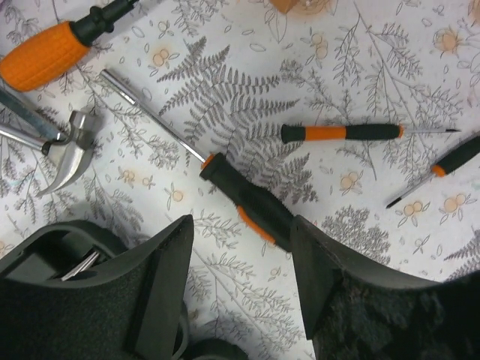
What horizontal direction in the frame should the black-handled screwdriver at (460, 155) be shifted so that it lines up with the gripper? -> left
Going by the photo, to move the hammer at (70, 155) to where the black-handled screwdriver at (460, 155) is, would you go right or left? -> right
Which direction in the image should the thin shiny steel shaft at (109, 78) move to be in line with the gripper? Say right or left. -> right
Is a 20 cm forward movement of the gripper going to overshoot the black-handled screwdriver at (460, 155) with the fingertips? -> yes
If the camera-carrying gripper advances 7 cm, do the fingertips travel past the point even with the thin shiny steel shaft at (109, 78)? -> no
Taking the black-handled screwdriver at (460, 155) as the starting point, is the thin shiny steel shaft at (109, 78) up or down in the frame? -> up
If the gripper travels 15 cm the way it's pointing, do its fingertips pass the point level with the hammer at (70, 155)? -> yes
